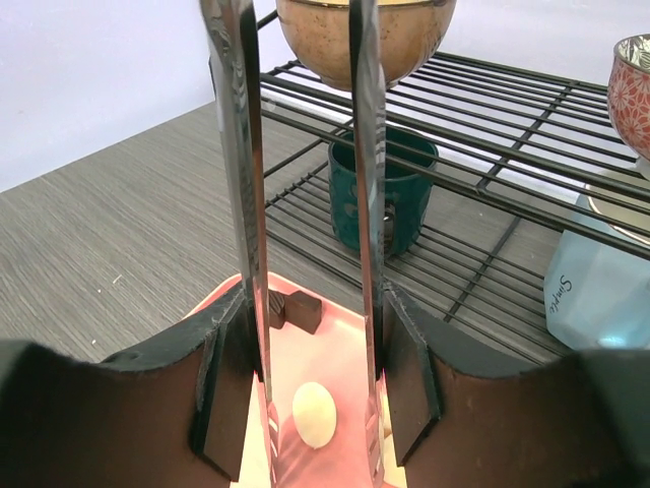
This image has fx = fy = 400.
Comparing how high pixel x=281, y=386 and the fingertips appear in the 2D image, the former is lower.
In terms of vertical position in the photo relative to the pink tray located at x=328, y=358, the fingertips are further up.
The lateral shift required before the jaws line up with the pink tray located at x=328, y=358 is 0.4 cm right.
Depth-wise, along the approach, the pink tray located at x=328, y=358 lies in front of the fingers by 4.0 cm.
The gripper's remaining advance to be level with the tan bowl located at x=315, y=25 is 18.4 cm.
